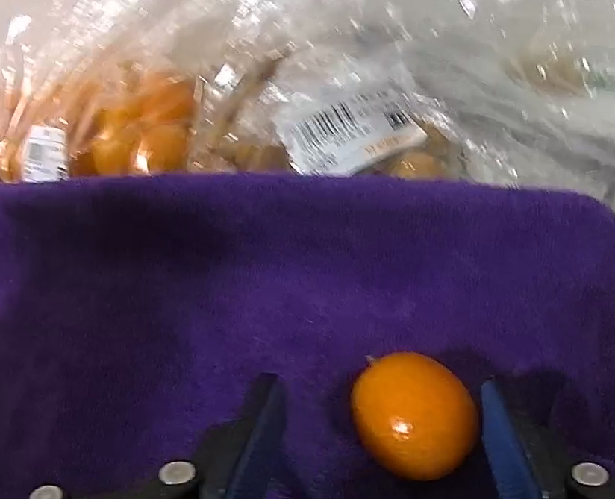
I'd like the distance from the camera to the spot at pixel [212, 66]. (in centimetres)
About 21.8 centimetres
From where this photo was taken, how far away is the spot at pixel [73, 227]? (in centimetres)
About 19.1 centimetres
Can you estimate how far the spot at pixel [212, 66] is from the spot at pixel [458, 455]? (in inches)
About 8.0 inches
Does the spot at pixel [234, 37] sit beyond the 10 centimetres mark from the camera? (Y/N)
Y
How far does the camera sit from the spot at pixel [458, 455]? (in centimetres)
About 10.3 centimetres
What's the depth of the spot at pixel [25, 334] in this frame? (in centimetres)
About 18.4 centimetres
